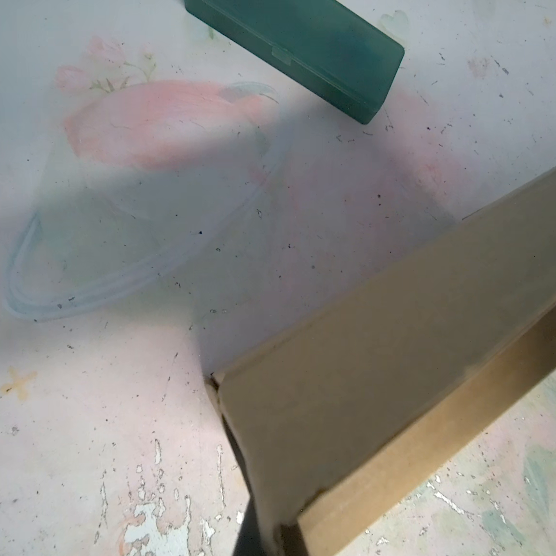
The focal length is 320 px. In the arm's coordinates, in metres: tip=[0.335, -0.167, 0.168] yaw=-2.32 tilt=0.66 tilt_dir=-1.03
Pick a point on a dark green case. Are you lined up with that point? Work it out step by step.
Dark green case: at (297, 50)
Going straight down, the gripper lands at: (218, 422)
Gap right in the picture: about 0.060 m
Gap up in the picture: about 0.296 m
Picture right, in the arm's axes = (cos(yaw), sin(yaw)) = (cos(-2.32), sin(-2.32)) = (-0.681, -0.732)
Picture up, in the arm's axes = (-sin(yaw), cos(yaw)) = (0.732, -0.681)
Move = gap right * picture right + gap up * picture up = 0.060 * (-0.681, -0.732) + 0.296 * (0.732, -0.681) = (0.176, -0.245) m
New position = tip + move = (0.335, -0.167) + (0.176, -0.245) = (0.511, -0.412) m
Length of the move = sqrt(0.176^2 + (-0.245)^2) = 0.302 m
Lined up (within 0.02 m)? 0.302 >= 0.02, so no
